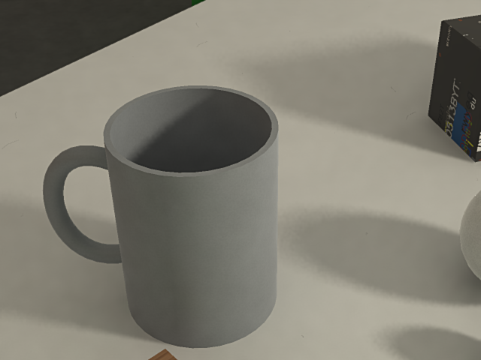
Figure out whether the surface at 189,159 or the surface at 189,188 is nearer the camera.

The surface at 189,188.

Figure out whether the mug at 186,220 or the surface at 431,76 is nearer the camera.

The mug at 186,220.

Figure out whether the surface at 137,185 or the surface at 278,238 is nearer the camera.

The surface at 137,185.

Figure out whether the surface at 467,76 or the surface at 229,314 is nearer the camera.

The surface at 229,314.

